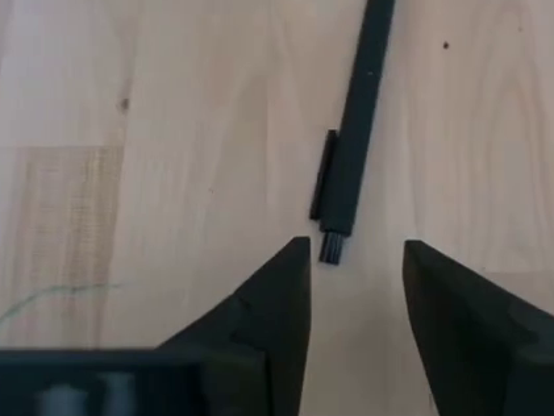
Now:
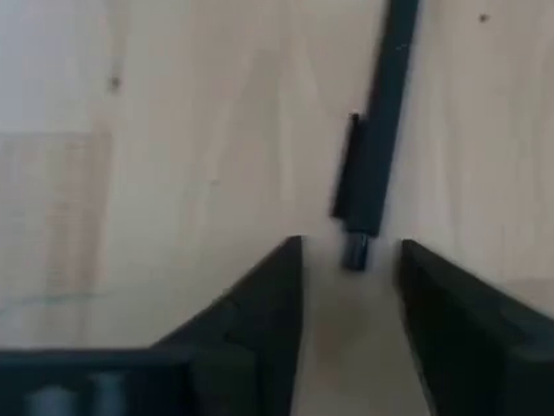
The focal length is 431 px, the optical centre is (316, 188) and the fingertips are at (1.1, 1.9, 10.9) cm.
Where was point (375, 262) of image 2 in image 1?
[347, 260]
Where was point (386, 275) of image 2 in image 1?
[356, 271]
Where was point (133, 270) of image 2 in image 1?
[143, 265]
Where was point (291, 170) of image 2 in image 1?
[276, 179]
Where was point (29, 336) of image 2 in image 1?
[54, 320]
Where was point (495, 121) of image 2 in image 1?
[454, 136]
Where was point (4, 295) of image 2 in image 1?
[31, 285]
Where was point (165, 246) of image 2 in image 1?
[170, 245]
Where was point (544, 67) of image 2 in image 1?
[497, 89]
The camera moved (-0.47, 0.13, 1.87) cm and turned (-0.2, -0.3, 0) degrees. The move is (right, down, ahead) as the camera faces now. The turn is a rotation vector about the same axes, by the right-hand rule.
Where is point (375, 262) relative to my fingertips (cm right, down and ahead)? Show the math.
Same point in image 1: (347, 260)
Lens distortion: small
Without the rotation = (347, 260) rotated by (0.2, 0.3, 0) degrees = (349, 258)
Parallax in x = 349 - 375 = -26 px
Pixels from centre = 349 - 316 = 33 px
Depth = (focal length · move right - pixels from centre · move ahead) / parallax = (431 · (-0.47) - 33 · 1.87) / (-26) = (-202.57 - 61.71) / (-26) = -264.28 / (-26) = 10.2 cm
Right of the camera = (x - centre x) · depth / focal length = (375 - 316) · 10.2 / 431 = 1.4 cm
Down from the camera = (y - centre y) · depth / focal length = (262 - 188) · 10.2 / 431 = 1.8 cm
From the fingertips = (right, down, depth) - fingertips = (1.4, 1.8, 10.2) - (1.1, 1.9, 10.9) = (0.3, -0.1, -0.7) cm
Between the fingers? yes
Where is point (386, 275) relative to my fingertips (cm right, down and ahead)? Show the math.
Same point in image 1: (356, 271)
Lens distortion: small
Without the rotation = (356, 271) rotated by (0.2, 0.3, 0) degrees = (358, 269)
Parallax in x = 358 - 386 = -28 px
Pixels from centre = 358 - 316 = 42 px
Depth = (focal length · move right - pixels from centre · move ahead) / parallax = (431 · (-0.47) - 42 · 1.87) / (-28) = (-202.57 - 78.54) / (-28) = -281.11 / (-28) = 10.0 cm
Right of the camera = (x - centre x) · depth / focal length = (386 - 316) · 10.0 / 431 = 1.6 cm
Down from the camera = (y - centre y) · depth / focal length = (275 - 188) · 10.0 / 431 = 2.0 cm
From the fingertips = (right, down, depth) - fingertips = (1.6, 2.0, 10.0) - (1.1, 1.9, 10.9) = (0.5, 0.1, -0.9) cm
Between the fingers? yes
